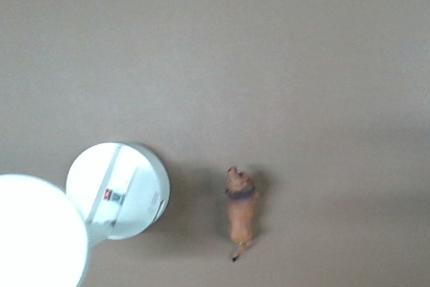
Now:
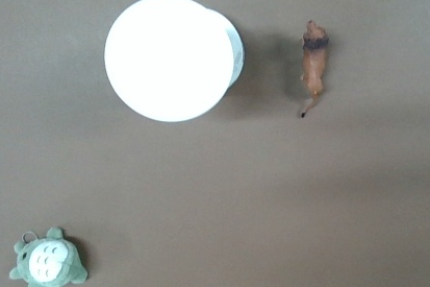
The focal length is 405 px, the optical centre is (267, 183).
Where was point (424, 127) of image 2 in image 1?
[379, 279]
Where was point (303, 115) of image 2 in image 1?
[235, 259]
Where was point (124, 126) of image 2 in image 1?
hidden
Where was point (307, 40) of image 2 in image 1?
[226, 190]
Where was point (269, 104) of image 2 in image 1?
[197, 244]
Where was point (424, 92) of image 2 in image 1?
[379, 239]
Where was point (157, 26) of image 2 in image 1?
out of view
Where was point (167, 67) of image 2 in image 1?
out of view
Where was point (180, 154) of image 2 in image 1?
out of view
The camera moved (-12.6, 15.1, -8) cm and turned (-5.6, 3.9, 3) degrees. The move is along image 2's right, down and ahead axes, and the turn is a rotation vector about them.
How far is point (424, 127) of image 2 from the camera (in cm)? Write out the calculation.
Same point in image 1: (379, 279)
Lens distortion: small
Corrected for the turn = (379, 279) rotated by (5.6, -3.9, -3) degrees = (352, 232)
Disparity in y = 232 − 127 = 105 px
Pixels from centre = 232 − 183 = 49 px
Depth = (focal length × move down − pixels from centre × move ahead) / disparity = (405 × 15.1 − 49 × (-8)) / 105 = (6115.5 − (-392)) / 105 = 6507.5 / 105 = 62.0 cm
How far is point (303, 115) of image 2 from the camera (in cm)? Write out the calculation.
Same point in image 1: (235, 259)
Lens distortion: small
Corrected for the turn = (235, 259) rotated by (5.6, -3.9, -3) degrees = (211, 221)
Disparity in y = 221 − 115 = 106 px
Pixels from centre = 221 − 183 = 38 px
Depth = (focal length × move down − pixels from centre × move ahead) / disparity = (405 × 15.1 − 38 × (-8)) / 106 = (6115.5 − (-304)) / 106 = 6419.5 / 106 = 60.6 cm
